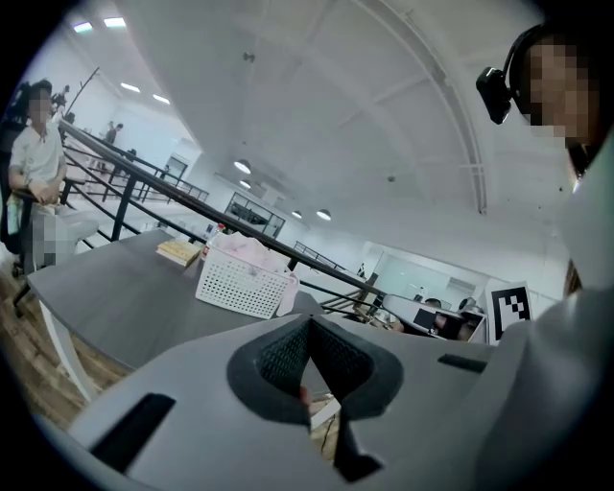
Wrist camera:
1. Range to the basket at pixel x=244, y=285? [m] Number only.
0.481
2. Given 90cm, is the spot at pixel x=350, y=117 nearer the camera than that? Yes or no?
no
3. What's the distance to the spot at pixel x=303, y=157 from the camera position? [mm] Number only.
4020
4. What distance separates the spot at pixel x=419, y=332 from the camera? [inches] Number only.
5.6
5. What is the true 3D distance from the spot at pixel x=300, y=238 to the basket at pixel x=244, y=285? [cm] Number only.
613.2
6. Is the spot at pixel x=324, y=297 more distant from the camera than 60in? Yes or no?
yes
